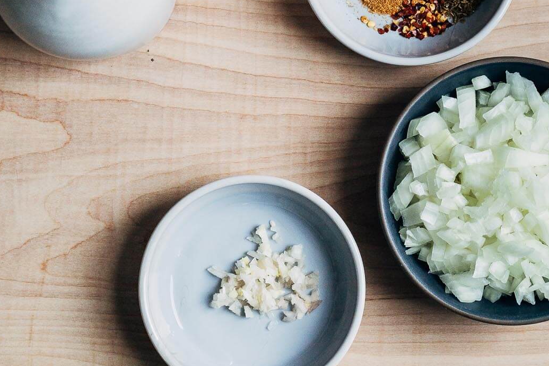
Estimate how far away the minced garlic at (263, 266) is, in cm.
73.0
